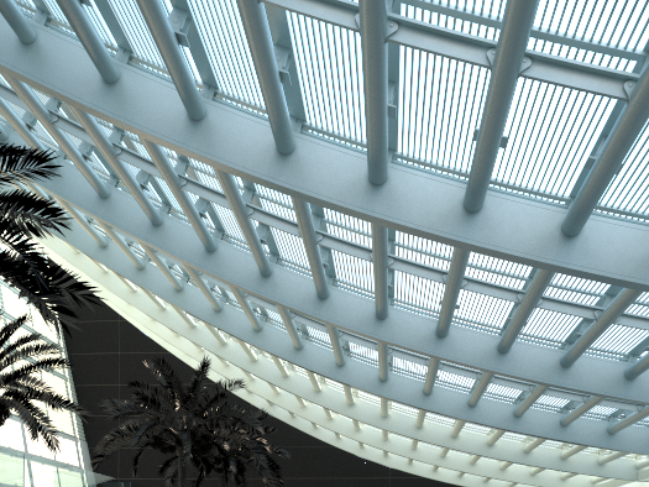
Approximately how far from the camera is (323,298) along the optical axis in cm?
1692

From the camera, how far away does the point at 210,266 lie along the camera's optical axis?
56.5 ft

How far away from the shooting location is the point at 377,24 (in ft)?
25.9

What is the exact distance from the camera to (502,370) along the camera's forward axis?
16488mm

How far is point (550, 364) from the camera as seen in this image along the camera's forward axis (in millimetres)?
16479

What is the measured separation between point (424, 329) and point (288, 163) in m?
6.28

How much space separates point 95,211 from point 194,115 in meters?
6.86

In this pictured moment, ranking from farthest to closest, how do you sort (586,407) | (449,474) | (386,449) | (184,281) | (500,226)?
(449,474) > (386,449) > (184,281) > (586,407) > (500,226)

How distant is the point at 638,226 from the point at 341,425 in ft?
80.8

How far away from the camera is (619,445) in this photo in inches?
866

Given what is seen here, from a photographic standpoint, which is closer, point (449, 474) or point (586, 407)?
point (586, 407)

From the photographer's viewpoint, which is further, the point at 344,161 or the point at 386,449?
the point at 386,449

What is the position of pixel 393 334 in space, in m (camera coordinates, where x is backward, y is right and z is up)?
(-16.74, 1.06, -1.36)

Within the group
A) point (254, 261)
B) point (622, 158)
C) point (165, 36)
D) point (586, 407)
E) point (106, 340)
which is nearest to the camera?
point (622, 158)

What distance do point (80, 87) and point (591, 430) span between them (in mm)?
14293

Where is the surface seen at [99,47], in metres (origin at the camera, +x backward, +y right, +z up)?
(-10.77, -2.10, 1.76)

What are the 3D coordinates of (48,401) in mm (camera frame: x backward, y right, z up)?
(-23350, -6027, -3326)

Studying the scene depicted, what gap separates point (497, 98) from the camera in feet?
27.4

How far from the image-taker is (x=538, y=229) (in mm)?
10762

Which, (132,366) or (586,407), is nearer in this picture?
(586,407)

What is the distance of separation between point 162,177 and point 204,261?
3276mm

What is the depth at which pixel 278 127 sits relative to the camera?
10.5 meters

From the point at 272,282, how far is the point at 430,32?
9.25 meters
